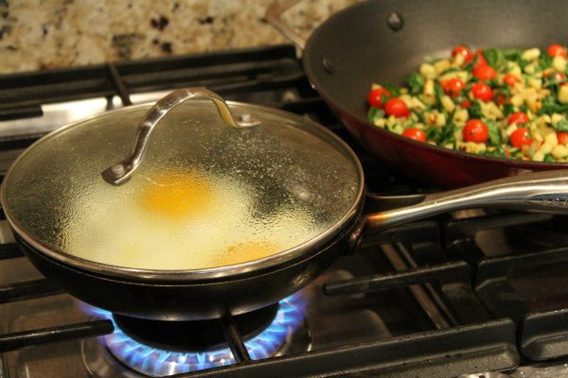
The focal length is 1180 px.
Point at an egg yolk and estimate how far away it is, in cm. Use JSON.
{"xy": [178, 195], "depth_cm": 75.3}
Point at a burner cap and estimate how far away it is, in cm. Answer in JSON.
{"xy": [192, 330], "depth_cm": 77.3}
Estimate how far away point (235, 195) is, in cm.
75.7
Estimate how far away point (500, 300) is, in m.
0.807
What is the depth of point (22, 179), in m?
0.771
